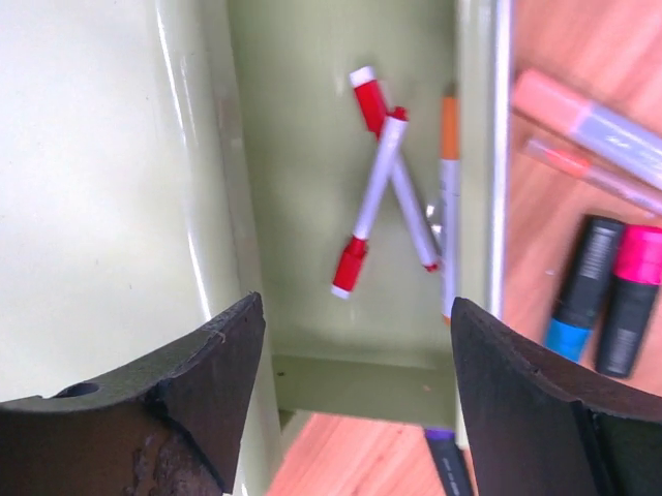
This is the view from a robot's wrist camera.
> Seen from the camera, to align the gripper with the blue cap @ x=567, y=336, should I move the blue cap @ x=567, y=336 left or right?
left
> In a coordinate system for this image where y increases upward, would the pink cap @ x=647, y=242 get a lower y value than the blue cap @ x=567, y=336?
no
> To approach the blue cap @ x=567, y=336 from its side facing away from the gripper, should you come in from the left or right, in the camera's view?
right
